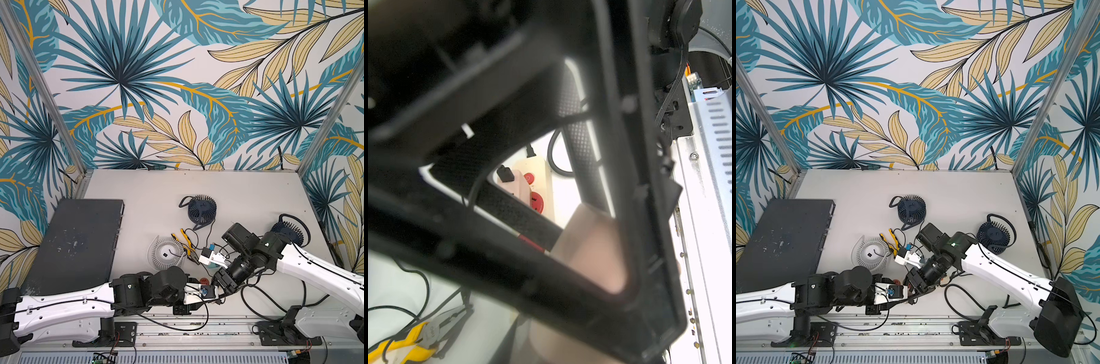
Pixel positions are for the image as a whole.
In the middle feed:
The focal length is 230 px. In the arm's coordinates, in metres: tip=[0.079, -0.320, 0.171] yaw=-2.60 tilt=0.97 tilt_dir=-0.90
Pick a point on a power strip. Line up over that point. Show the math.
Power strip: at (545, 185)
Going straight down, the gripper lands at: (605, 313)
Error right in the image ≈ -0.070 m
Error up in the image ≈ 0.143 m
Image right, in the arm's axes = (cos(yaw), sin(yaw)) = (cos(-2.60), sin(-2.60)) = (-0.857, -0.516)
Image up, in the arm's axes = (-sin(yaw), cos(yaw)) = (0.516, -0.857)
Move = error right × image right + error up × image up = -0.070 × (-0.857, -0.516) + 0.143 × (0.516, -0.857) = (0.134, -0.086) m
Target = tip + move = (0.079, -0.320) + (0.134, -0.086) = (0.213, -0.406) m
Distance to move = √(0.134² + (-0.086)²) = 0.159 m
Lined up already (within 0.02 m)? 0.159 ≥ 0.02, so no
